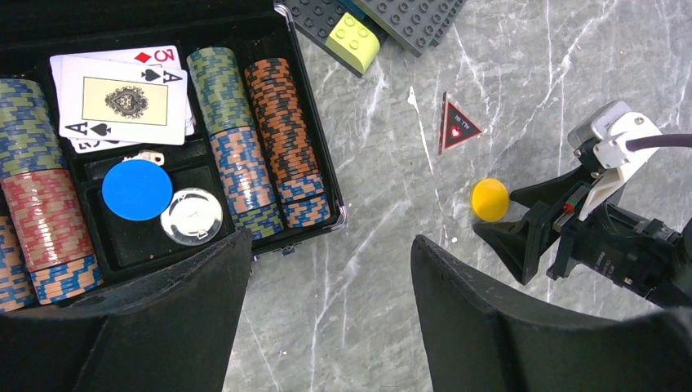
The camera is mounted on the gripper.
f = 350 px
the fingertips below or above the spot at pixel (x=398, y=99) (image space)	below
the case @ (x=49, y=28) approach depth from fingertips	176 millimetres
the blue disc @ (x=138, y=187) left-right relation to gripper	left
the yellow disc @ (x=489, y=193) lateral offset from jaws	right 170 millimetres
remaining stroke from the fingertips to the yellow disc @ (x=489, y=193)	180 millimetres
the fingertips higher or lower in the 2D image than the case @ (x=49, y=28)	lower
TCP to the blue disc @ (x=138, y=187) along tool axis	102 millimetres
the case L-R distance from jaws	left 213 millimetres
